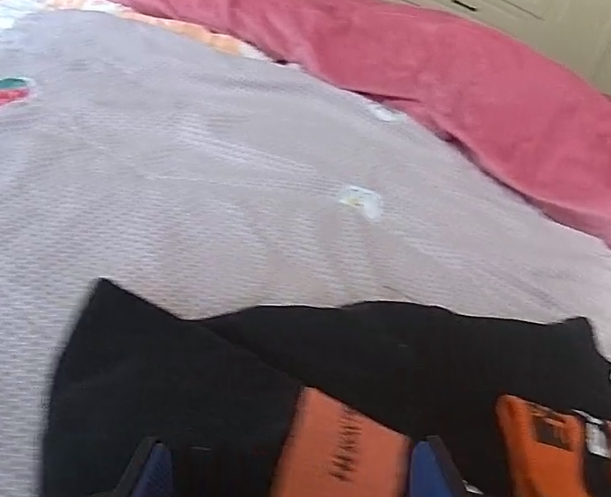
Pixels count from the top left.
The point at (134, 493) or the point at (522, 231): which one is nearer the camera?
the point at (134, 493)
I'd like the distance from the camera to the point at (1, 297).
20.6 cm
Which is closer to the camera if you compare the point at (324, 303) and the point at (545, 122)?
the point at (324, 303)
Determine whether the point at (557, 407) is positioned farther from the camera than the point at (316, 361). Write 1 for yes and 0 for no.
1
